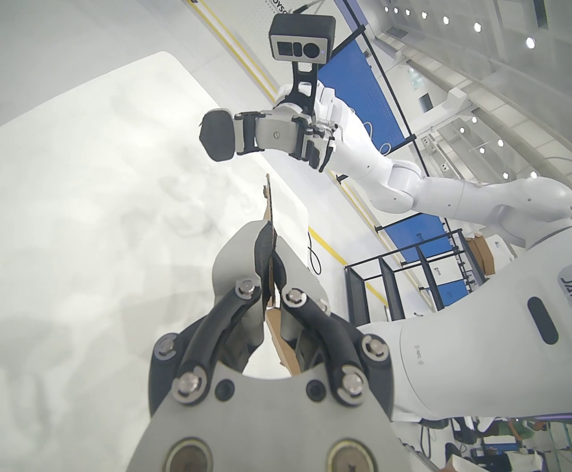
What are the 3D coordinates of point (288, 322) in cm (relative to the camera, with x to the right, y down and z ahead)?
(0.6, 3.3, 8.6)

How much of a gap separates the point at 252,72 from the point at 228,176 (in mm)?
2661

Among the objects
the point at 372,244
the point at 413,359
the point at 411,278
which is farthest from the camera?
the point at 411,278

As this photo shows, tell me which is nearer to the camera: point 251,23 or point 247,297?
point 247,297

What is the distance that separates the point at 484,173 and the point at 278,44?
5732mm

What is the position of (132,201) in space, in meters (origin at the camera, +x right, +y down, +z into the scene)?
(-0.197, -0.054, 0.294)

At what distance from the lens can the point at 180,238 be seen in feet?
1.094

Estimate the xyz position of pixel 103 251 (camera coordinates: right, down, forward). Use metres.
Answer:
(-0.201, 0.014, 0.246)

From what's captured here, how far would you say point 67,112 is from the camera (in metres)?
0.260

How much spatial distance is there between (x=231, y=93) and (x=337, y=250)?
188.5 cm

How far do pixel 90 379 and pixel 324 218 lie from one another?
2.424 m

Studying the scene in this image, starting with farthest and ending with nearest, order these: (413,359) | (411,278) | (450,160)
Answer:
(450,160), (411,278), (413,359)

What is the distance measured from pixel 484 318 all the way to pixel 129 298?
55.6cm

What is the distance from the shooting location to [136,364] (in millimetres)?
230

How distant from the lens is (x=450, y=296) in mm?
3719

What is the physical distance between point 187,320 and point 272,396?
10.82 inches

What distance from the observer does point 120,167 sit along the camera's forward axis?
29.6 cm

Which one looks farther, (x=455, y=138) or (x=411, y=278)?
(x=455, y=138)

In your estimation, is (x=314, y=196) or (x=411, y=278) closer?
(x=314, y=196)

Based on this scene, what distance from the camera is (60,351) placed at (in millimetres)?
185

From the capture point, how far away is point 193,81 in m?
0.501

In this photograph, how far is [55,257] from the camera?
20.8 centimetres

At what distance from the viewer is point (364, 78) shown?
2346 millimetres
